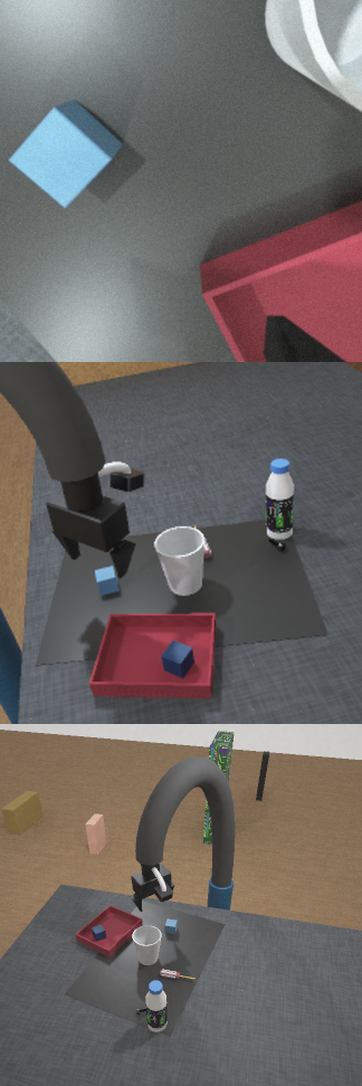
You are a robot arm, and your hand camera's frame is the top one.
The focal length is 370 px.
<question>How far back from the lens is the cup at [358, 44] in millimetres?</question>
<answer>173</answer>
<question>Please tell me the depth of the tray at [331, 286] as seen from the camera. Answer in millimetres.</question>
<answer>213</answer>
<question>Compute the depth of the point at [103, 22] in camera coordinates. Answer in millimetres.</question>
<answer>173</answer>
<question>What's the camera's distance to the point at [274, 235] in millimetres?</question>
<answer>207</answer>
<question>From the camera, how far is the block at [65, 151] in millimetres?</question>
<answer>159</answer>
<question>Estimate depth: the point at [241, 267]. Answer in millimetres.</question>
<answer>193</answer>
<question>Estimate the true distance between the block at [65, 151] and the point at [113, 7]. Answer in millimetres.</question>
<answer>72</answer>
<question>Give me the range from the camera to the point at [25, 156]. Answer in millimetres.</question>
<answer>160</answer>
